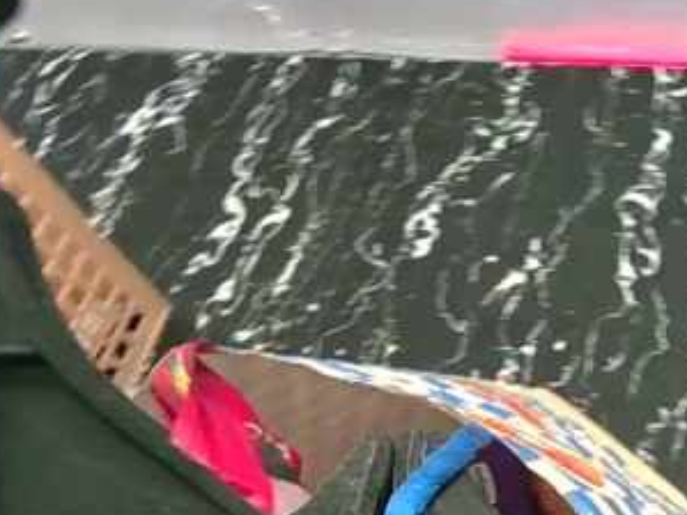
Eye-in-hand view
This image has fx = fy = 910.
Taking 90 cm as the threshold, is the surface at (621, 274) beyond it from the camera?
no

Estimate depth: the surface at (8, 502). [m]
0.177 m

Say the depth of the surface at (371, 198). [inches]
28.3 in

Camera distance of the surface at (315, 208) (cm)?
73.2 cm

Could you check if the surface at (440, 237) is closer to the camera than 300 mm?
no

